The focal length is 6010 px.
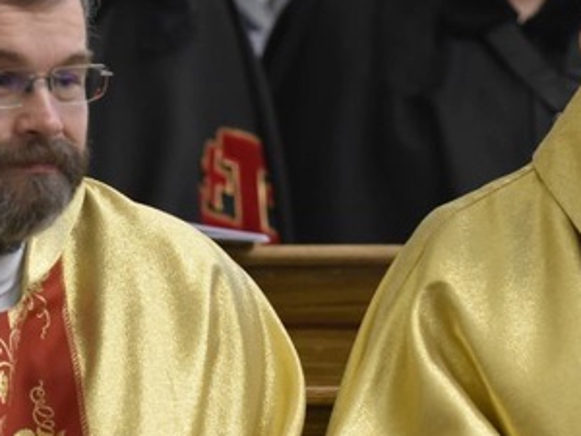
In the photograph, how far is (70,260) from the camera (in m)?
9.53

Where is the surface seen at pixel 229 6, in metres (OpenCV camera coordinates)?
(-0.14, -0.47, 13.44)

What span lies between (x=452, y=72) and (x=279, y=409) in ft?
13.0

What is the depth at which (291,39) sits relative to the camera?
13.8 m

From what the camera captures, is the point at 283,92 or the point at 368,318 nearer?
the point at 368,318

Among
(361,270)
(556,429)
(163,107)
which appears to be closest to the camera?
(556,429)

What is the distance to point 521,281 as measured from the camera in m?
9.30

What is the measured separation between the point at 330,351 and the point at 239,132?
73.6 inches

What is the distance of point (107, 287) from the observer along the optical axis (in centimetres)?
944

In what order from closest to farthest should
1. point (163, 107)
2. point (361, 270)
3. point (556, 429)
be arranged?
point (556, 429), point (361, 270), point (163, 107)

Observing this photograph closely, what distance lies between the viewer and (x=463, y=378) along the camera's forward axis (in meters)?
9.21

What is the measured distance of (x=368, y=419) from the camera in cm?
915

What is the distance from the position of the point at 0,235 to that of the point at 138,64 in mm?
4027

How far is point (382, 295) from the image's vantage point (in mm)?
9432

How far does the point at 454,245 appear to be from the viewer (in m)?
9.34

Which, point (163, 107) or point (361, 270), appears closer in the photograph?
point (361, 270)

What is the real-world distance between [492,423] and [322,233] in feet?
14.5

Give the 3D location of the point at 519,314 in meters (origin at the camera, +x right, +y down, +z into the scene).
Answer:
(0.35, 0.15, 9.23)

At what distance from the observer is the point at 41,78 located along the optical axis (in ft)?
29.5

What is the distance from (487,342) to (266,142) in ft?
13.7

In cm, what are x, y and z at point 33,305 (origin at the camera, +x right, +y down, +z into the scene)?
(-40, 14, 939)

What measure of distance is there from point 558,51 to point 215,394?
407 cm

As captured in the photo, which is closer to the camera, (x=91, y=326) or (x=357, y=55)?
(x=91, y=326)
